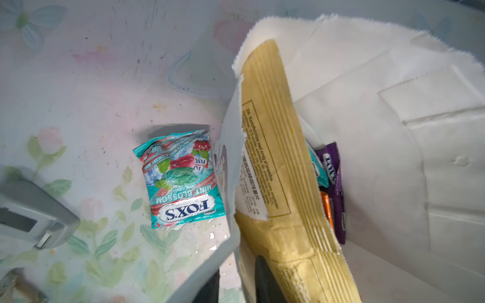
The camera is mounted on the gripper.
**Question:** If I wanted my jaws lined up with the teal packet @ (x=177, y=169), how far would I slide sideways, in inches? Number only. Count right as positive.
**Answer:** -3.8

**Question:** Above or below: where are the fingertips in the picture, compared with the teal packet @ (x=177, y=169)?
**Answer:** below

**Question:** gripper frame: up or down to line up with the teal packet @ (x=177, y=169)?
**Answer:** down

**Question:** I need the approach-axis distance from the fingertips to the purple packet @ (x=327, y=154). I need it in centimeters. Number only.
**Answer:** 16.7

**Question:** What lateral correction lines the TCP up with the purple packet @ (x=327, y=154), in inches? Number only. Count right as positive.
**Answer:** 5.4

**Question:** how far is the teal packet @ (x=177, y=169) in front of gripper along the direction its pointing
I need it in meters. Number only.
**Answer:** 0.197

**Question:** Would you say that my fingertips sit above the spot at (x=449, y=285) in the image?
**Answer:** yes

